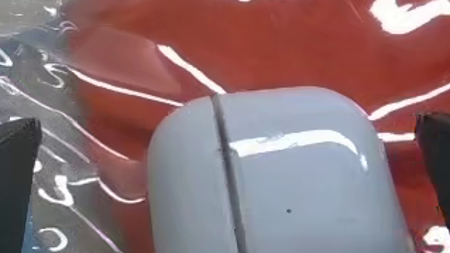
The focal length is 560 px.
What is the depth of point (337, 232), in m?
0.092
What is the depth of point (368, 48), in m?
0.131
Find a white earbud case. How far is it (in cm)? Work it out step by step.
Location: (282, 226)
Endpoints: (155, 251), (405, 223)
Apparent size = √((405 - 155)² + (251 - 223)²) = 252 px
Real size ≈ 4.4 cm
Depth = focal length × real size / apparent size = 560 × 4.4 / 252 = 9.8 cm
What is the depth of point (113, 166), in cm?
12.8
